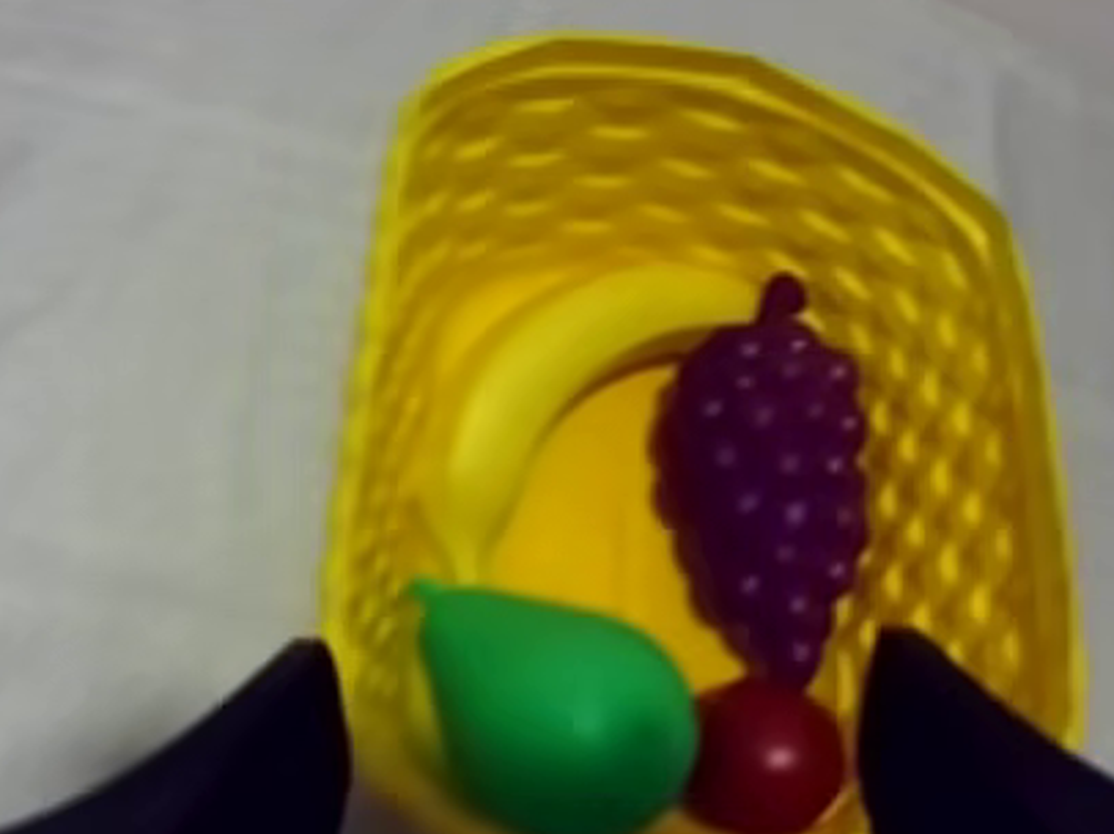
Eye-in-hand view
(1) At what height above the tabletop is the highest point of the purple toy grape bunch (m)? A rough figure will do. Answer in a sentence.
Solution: Its top is 0.05 m up.
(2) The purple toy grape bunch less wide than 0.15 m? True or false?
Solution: True
